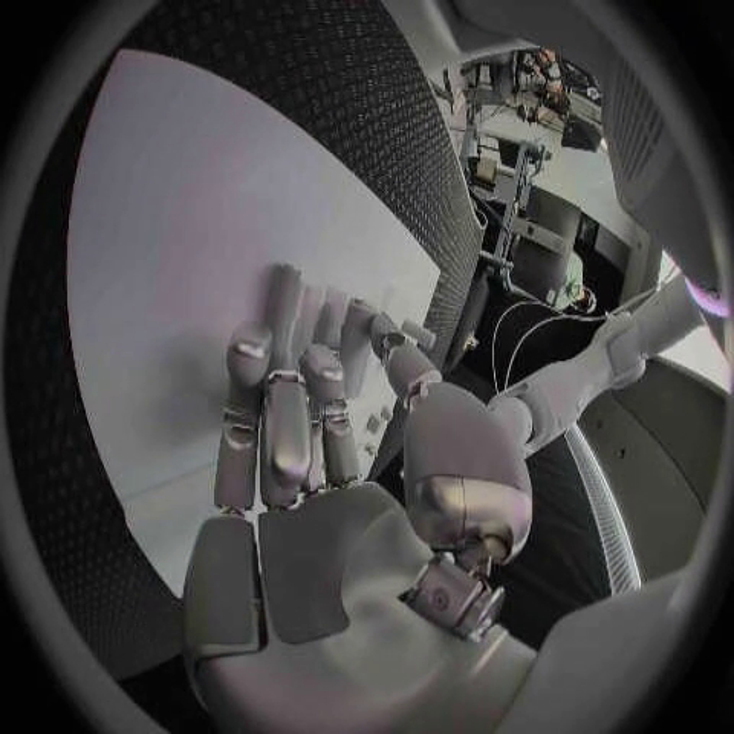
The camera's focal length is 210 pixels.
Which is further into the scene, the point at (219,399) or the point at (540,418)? The point at (540,418).
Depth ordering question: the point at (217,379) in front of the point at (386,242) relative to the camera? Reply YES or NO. YES.
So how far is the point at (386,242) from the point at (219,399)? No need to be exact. 17 centimetres.
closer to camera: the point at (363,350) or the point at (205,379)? The point at (205,379).
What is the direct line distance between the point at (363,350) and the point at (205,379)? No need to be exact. 10 centimetres.
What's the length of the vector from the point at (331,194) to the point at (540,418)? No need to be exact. 41 centimetres.
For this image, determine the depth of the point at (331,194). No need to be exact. 11 centimetres.
